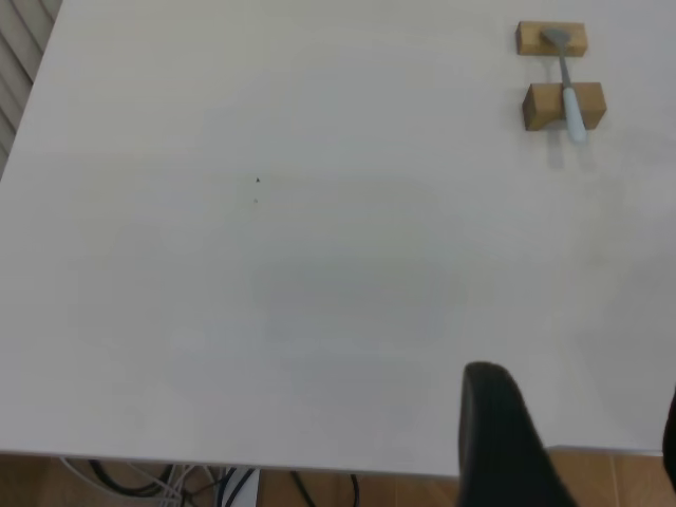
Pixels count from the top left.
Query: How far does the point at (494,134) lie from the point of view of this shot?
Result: Around 0.580 m.
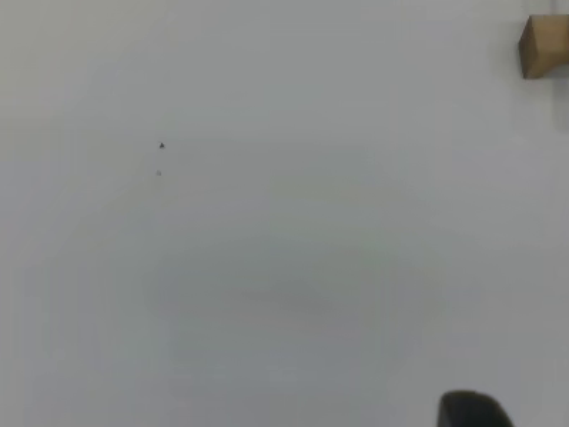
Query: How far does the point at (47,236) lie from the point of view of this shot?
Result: Around 0.536 m.
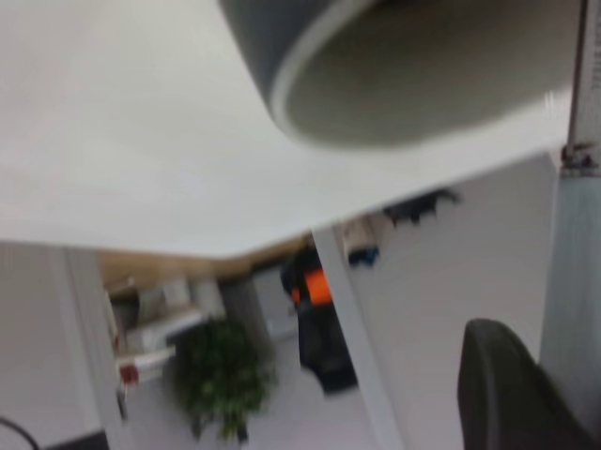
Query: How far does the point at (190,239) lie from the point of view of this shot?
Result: Around 0.551 m.
